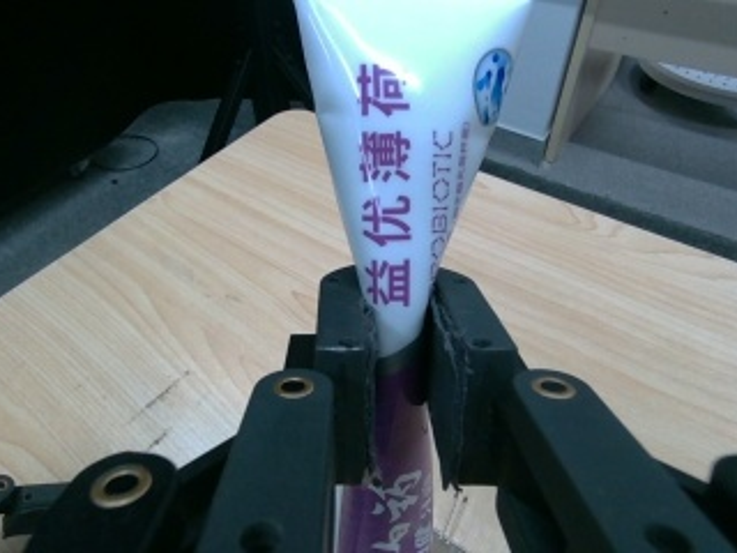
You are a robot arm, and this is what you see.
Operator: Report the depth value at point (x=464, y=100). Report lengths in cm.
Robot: The camera is 7.3 centimetres from point (x=464, y=100).
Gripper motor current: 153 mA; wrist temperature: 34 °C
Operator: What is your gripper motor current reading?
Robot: 153 mA
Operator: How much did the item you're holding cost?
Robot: I can't tell its price from the photo.
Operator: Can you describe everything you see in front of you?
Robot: My black gripper jaws are closed around a white and purple tube with Chinese writing on it. Below is a light wood-grain tabletop with a few dark marks. Beyond the table there is a grey floor, a dark area on the left and some pale furniture on the right.
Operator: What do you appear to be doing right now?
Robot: Gripping a tube over a table
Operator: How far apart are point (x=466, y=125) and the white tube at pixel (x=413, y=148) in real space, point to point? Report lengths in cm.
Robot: roughly 0.8 centimetres
